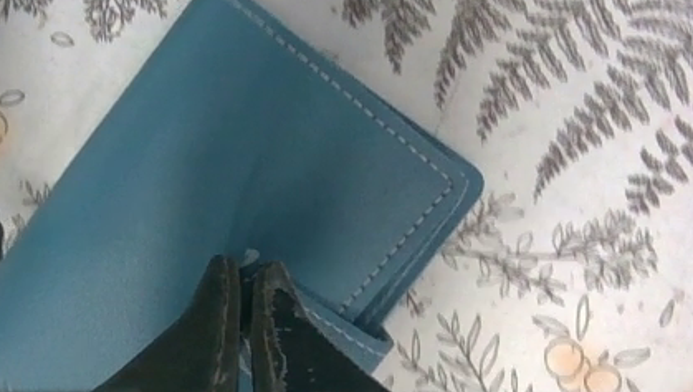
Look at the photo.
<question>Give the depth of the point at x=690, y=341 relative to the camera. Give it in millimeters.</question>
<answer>177</answer>
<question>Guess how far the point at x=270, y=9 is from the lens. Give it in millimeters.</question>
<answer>168</answer>
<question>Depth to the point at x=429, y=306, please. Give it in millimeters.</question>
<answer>174</answer>
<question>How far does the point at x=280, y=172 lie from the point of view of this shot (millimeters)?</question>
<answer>157</answer>
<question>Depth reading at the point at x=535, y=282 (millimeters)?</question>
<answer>175</answer>
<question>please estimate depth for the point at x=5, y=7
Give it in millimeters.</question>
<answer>165</answer>
